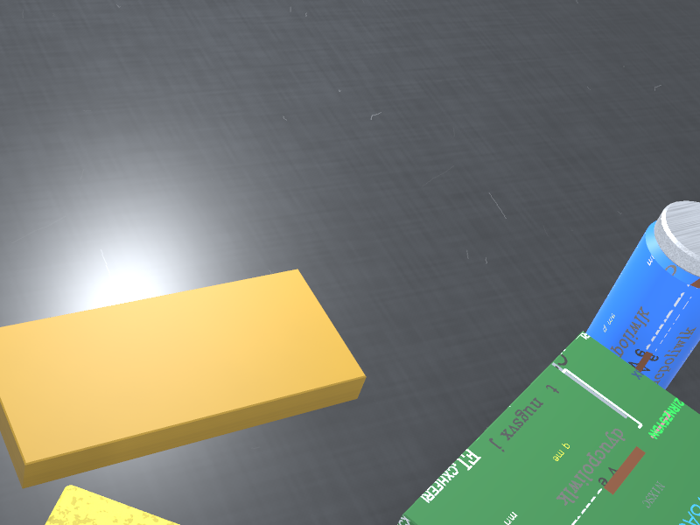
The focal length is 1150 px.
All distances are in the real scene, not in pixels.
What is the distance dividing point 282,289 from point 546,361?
0.199m

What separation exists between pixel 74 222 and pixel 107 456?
20.5cm

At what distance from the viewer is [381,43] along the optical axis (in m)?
1.064

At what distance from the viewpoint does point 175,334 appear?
2.334 feet

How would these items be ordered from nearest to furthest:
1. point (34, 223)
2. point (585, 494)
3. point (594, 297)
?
1. point (585, 494)
2. point (34, 223)
3. point (594, 297)

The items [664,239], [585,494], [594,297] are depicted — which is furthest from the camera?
[594,297]

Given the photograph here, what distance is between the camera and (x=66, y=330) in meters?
0.691

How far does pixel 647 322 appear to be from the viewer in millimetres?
759

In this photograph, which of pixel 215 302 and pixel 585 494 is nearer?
pixel 585 494

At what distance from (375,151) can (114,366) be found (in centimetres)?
34.2

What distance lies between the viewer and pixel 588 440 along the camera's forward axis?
2.230 feet

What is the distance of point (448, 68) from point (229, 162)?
27.7 cm

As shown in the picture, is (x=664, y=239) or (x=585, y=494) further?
(x=664, y=239)

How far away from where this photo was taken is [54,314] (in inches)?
28.71

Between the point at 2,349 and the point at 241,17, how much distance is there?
1.533ft

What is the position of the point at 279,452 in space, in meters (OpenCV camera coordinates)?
(-0.043, 0.116, 0.697)

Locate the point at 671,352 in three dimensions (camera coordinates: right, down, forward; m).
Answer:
(0.216, 0.060, 0.770)

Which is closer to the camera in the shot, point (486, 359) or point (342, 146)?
point (486, 359)

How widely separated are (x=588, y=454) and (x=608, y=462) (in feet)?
0.041

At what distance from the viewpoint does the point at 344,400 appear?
2.416ft

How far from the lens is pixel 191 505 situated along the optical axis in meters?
0.655

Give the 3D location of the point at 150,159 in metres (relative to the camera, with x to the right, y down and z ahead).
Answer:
(-0.150, -0.077, 0.861)

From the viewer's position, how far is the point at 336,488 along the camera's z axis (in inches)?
27.13
